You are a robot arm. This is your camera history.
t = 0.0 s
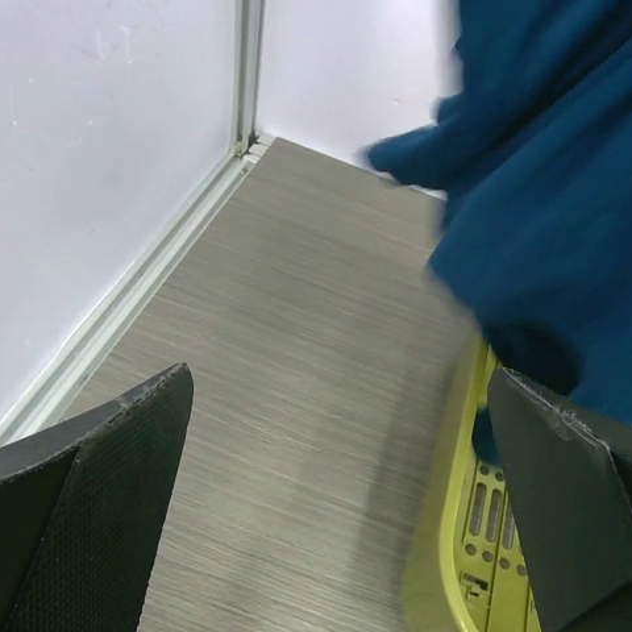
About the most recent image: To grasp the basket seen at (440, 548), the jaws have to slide right.
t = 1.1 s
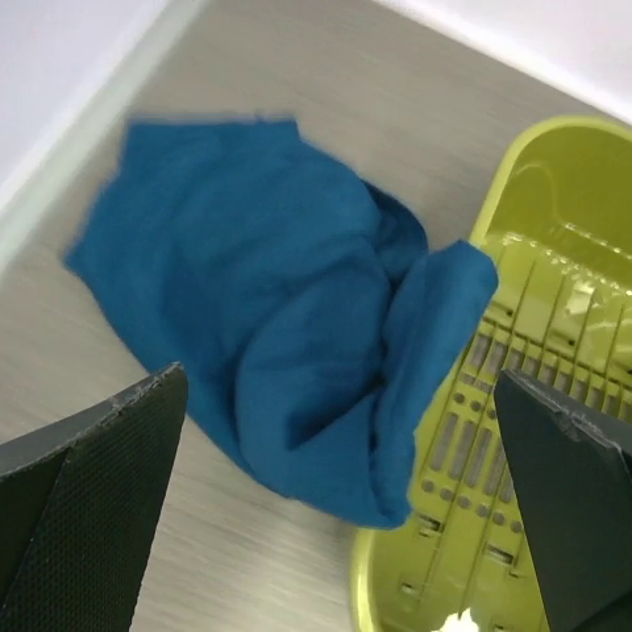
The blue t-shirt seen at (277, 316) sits four hundred ten millimetres from the camera.
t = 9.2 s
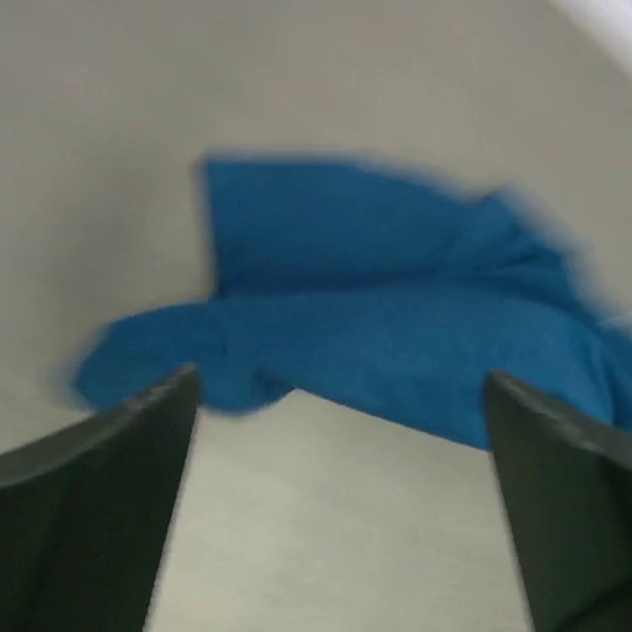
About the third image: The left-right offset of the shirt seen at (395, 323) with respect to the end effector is thirty-two millimetres to the right.
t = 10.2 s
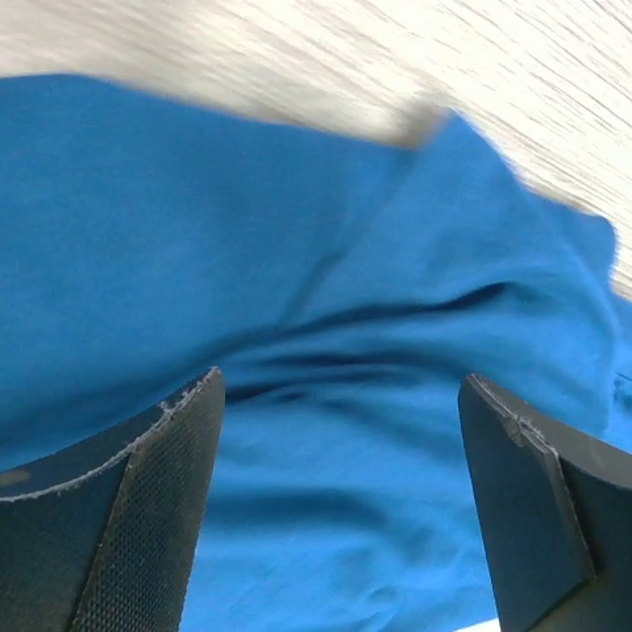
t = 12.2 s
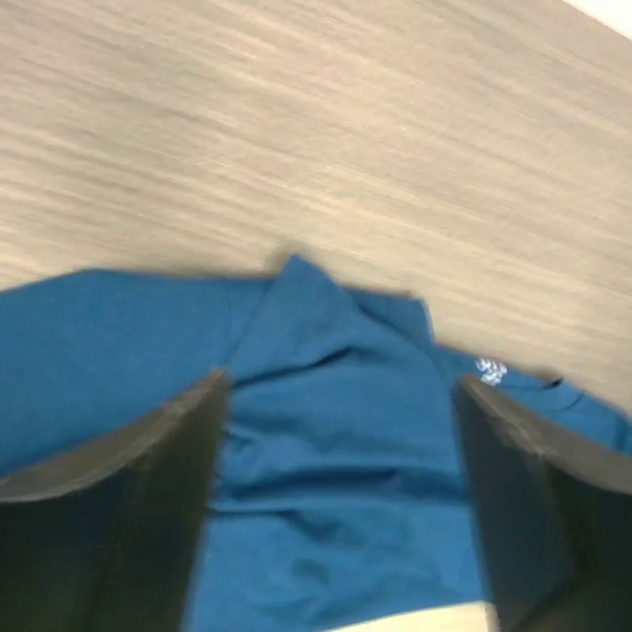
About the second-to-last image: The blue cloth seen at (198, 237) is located seventy-two millimetres from the end effector's fingertips.
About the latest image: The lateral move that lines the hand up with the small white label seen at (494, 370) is one hundred five millimetres to the right.
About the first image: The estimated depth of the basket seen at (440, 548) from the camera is two hundred ninety-three millimetres.
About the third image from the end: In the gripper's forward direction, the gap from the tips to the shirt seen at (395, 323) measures one hundred fifty-two millimetres.
